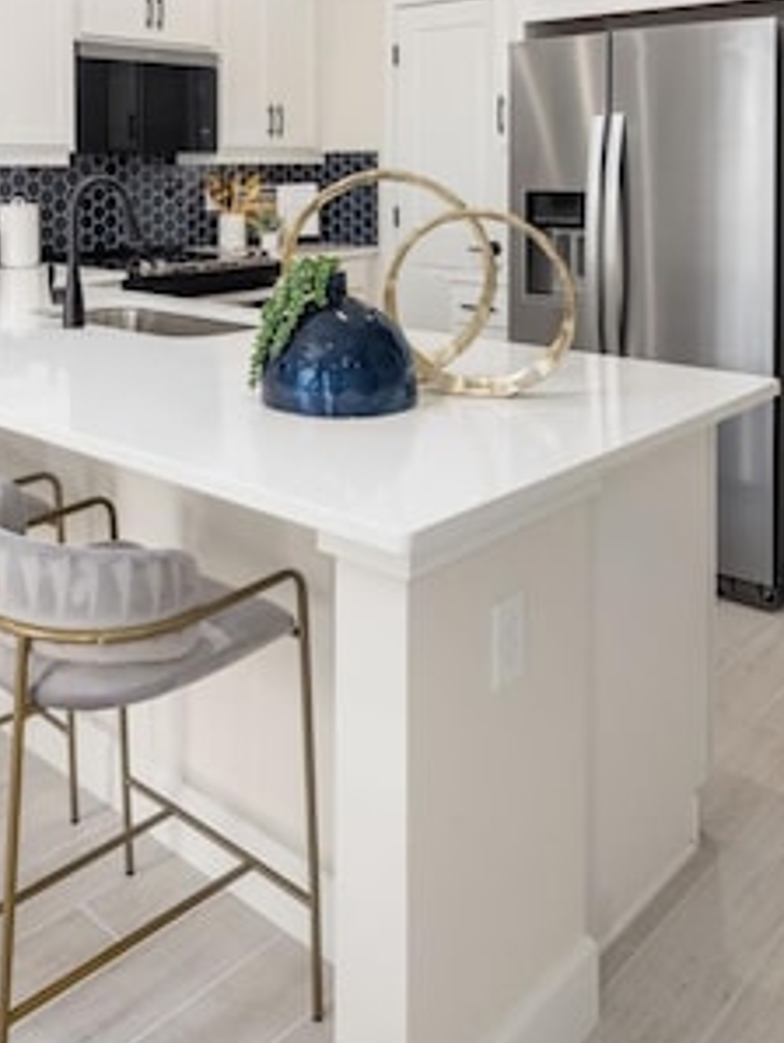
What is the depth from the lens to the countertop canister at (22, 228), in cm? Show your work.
Opposite edges: (18, 197), (19, 268)
Actual size parallel to the image plane ≈ 25.4 cm
Size in the image = √((19 − 18)² + (268 − 197)²) = 71 px
Focal length ≈ 1180 px
Distance from the camera = focal length × actual size ÷ size in the image = 1180 × 25.4 ÷ 71 = 422.1 cm
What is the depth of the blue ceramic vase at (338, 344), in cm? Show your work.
Opposite edges: (259, 380), (417, 380)
Actual size parallel to the image plane ≈ 24.9 cm
Size in the image = 417 − 259 = 158 px
Distance from the camera = focal length × actual size ÷ size in the image = 1180 × 24.9 ÷ 158 = 186.0 cm
